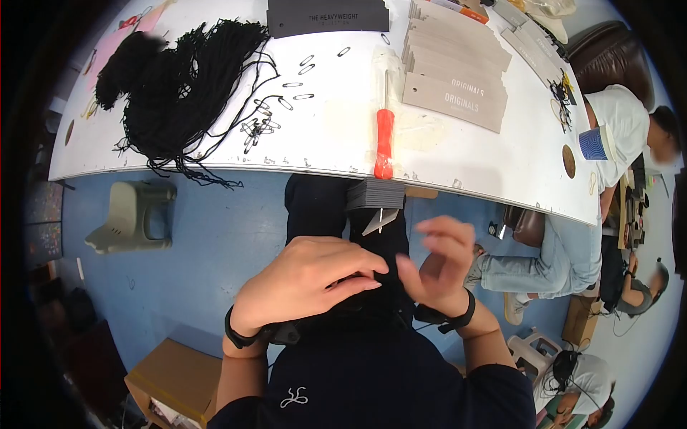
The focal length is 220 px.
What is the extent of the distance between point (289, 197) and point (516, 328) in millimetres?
1886

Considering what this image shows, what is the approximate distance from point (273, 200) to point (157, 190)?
53.3 cm

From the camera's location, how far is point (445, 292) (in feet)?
0.627

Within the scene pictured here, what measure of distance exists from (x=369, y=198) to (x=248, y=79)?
16.6cm

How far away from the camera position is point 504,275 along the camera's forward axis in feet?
2.674

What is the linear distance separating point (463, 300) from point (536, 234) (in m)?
0.619

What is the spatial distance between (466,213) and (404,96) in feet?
3.055

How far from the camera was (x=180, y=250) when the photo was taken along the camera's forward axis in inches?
30.54

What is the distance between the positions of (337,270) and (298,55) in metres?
0.205

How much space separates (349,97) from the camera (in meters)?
0.177

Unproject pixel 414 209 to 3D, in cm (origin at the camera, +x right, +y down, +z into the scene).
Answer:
(25.9, -6.1, 96.2)

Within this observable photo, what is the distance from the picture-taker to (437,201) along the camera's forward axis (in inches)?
36.61

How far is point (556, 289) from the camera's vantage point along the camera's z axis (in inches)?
22.89

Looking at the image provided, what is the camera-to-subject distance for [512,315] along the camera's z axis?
0.890 m

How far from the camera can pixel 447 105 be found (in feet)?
0.608

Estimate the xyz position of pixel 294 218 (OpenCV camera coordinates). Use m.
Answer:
(-0.143, -0.010, 0.498)

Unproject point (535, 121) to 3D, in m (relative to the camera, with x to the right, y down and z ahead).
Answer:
(0.261, -0.148, 0.214)

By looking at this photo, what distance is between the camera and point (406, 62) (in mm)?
175
